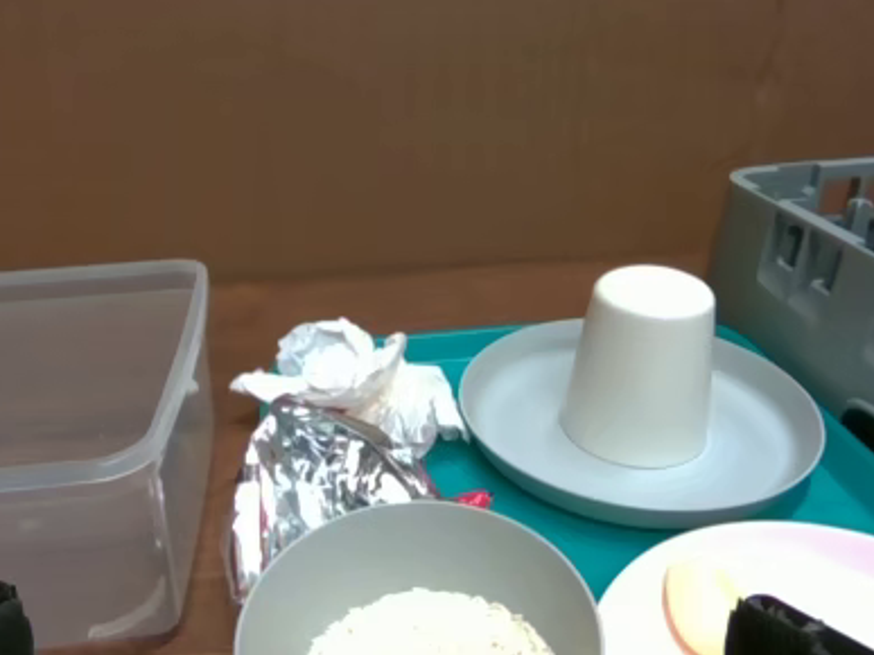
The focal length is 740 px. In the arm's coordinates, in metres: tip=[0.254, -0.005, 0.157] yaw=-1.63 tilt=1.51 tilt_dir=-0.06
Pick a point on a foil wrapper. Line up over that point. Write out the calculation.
Foil wrapper: at (324, 466)
Going straight down, the gripper lands: below the picture
Gap right in the picture: about -0.029 m
Gap up in the picture: about 0.194 m
Picture right, in the arm's axes = (cos(yaw), sin(yaw)) = (cos(-1.63), sin(-1.63)) = (-0.059, -0.998)
Picture up, in the arm's axes = (-sin(yaw), cos(yaw)) = (0.998, -0.059)
Move = gap right * picture right + gap up * picture up = -0.029 * (-0.059, -0.998) + 0.194 * (0.998, -0.059) = (0.195, 0.017) m
New position = tip + move = (0.254, -0.005) + (0.195, 0.017) = (0.449, 0.012) m
Distance to move = sqrt(0.195^2 + 0.017^2) = 0.196 m
Lined up to begin with (within 0.02 m)? 0.196 >= 0.02, so no
